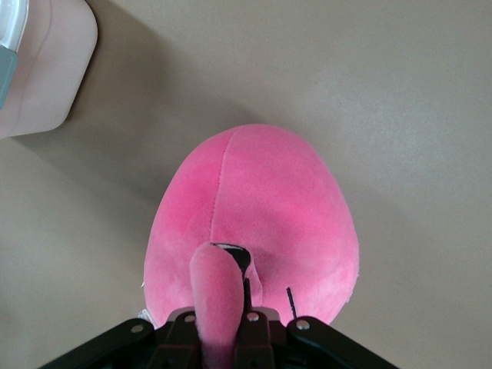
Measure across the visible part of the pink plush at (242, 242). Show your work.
Real span: about 13.5 cm
Endpoints: (145, 286), (343, 197)
Apparent span = sqrt((343 - 145)^2 + (286 - 197)^2) = 217 px
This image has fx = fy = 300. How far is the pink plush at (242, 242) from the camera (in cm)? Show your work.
Distance = focal length * real span / apparent span = 300 * 13.5 / 217 = 18.7 cm
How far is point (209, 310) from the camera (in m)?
0.109
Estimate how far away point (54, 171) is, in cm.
46.3
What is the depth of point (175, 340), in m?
0.100
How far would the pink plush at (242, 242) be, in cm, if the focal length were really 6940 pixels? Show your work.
Distance = focal length * real span / apparent span = 6940 * 13.5 / 217 = 431.8 cm
